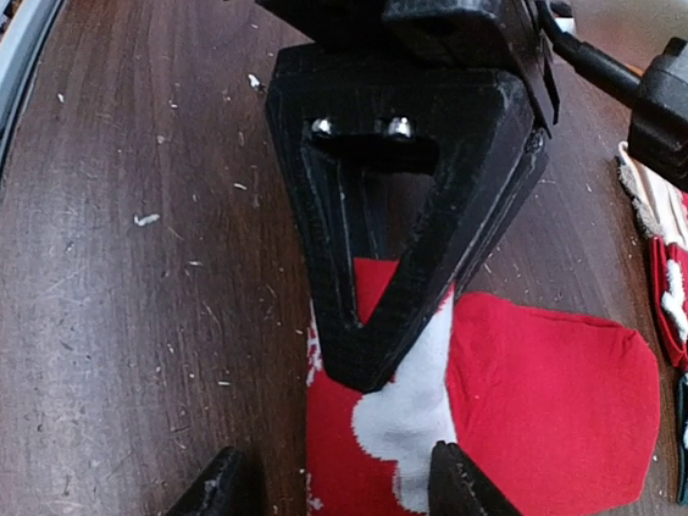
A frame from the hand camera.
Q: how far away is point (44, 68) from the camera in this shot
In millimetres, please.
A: 123mm.
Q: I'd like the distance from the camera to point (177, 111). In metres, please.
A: 0.138m.
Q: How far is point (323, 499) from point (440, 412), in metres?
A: 0.037m.
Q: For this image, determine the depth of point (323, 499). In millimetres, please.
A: 93mm.
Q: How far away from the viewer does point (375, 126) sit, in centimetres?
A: 8.7cm.
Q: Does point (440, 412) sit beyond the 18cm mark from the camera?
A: No.
